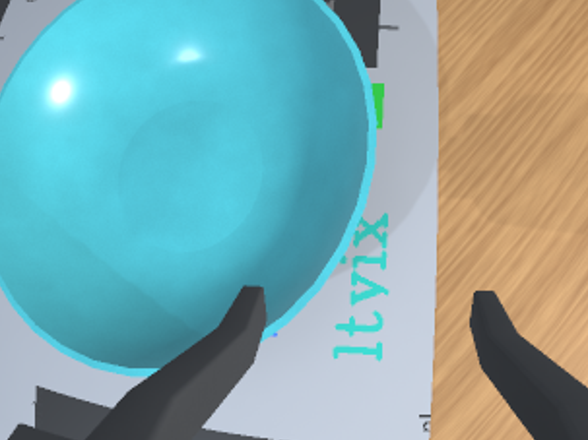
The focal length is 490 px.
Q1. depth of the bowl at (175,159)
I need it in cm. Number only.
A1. 23.4

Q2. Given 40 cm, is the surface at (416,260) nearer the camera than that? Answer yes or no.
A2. Yes

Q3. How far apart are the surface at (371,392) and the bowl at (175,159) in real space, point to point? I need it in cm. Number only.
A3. 13.9

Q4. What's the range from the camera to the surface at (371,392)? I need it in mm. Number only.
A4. 201

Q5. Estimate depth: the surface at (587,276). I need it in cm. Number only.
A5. 19.4

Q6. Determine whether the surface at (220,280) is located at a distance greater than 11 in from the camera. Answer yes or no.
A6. No

